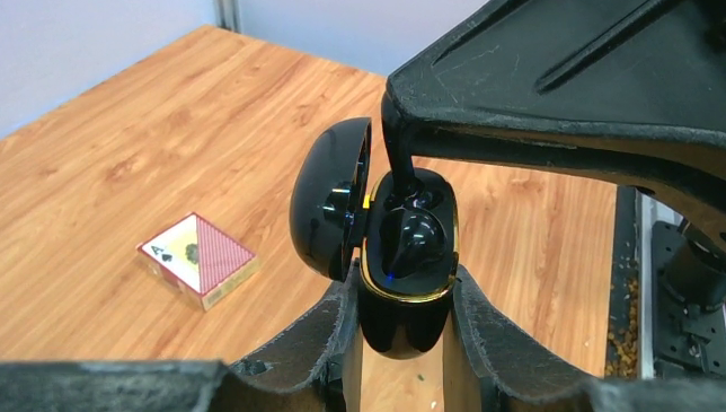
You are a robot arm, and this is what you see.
Okay, pixel (177, 29) versus pixel (510, 361): which one's closer to the camera? Tell me briefly.
Should be pixel (510, 361).
How much farther from the camera is pixel (212, 192) than pixel (436, 147)? Tell me briefly.
43.3 cm.
distance from camera to pixel (106, 0)? Answer in a sentence.
It's about 68.1 cm away.
What depth would a depth sensor at the camera report for pixel (388, 122)? Answer in a sentence.
That's 12.3 cm.
